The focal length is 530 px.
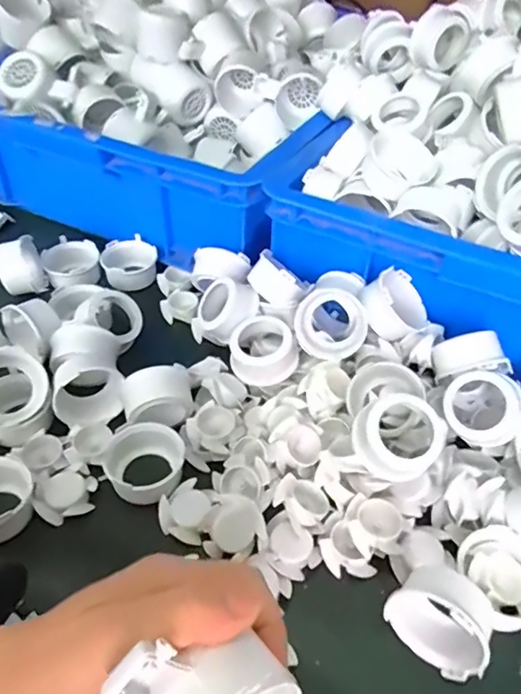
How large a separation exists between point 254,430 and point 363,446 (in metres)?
0.086

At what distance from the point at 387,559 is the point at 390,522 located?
2.2cm

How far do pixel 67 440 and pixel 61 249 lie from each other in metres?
0.227

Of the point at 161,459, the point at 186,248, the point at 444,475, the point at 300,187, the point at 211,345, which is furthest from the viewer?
the point at 186,248

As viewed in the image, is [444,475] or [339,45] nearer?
[444,475]

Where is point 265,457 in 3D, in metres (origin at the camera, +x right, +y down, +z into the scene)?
(0.004, 0.075, 0.361)

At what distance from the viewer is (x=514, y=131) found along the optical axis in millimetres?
392

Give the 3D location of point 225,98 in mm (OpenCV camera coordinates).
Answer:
(-43, -305, 649)

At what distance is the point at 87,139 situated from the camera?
0.479 meters

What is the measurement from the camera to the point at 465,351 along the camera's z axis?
1.280 feet

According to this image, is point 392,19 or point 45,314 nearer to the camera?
point 45,314

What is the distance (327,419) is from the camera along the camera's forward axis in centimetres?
39.0

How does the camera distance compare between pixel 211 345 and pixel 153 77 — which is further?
pixel 153 77

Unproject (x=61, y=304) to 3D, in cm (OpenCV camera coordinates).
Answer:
(-18.1, -3.8, 48.2)

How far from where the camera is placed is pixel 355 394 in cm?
39.7

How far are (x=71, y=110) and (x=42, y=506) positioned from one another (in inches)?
17.25

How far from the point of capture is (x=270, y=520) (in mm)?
349

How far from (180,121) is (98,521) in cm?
47.5

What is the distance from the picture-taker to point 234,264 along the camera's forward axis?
46.0cm

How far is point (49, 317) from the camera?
454 millimetres

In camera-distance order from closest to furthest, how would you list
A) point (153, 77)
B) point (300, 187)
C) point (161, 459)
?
point (161, 459) < point (300, 187) < point (153, 77)

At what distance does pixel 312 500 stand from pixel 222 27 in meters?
0.550

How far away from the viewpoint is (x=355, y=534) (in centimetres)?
33.0
